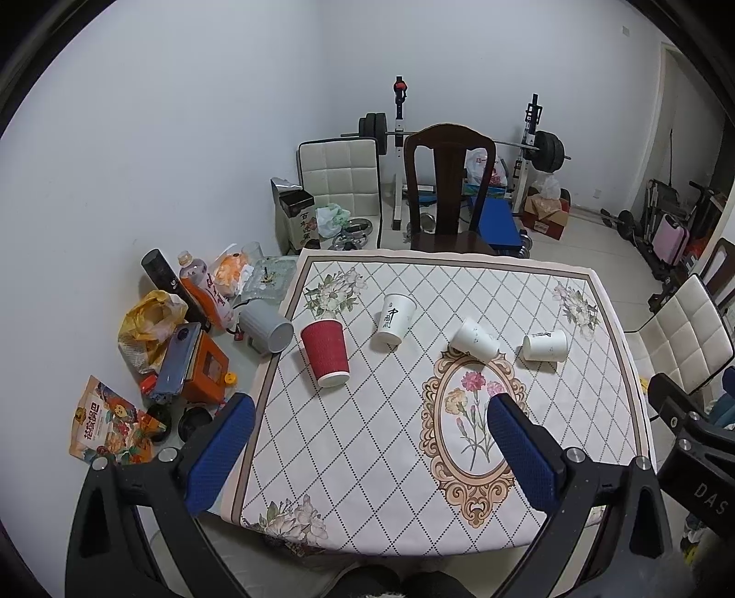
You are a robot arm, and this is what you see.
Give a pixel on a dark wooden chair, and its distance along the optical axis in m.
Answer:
(449, 193), 1.19 m
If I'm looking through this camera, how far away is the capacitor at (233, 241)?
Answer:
I don't see any capacitor in this image.
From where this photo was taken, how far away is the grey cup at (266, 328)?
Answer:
It's roughly 0.54 m from the lens.
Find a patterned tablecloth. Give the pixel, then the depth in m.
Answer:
(367, 442), 0.46 m
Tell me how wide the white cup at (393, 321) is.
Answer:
Looks like 0.06 m.
